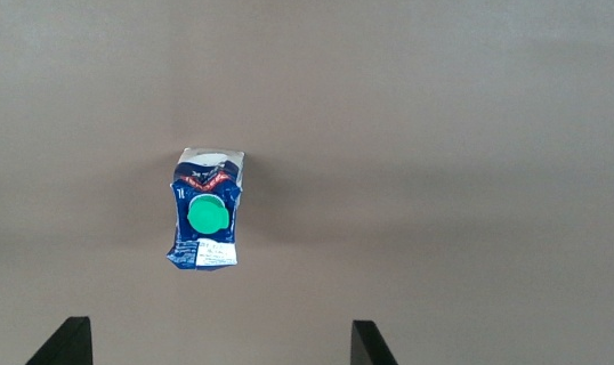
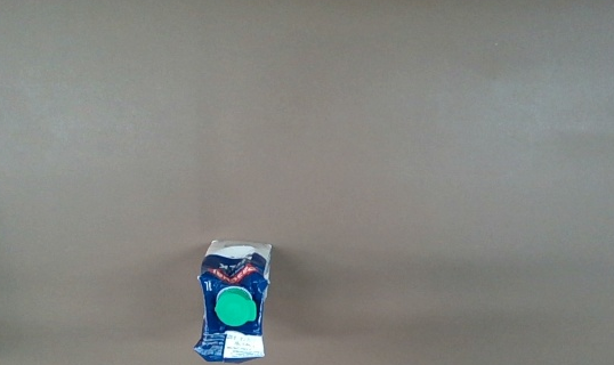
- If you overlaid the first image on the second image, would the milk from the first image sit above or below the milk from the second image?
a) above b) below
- a)
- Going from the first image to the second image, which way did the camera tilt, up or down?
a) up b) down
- a)
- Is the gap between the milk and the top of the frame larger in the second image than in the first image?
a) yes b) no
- a)
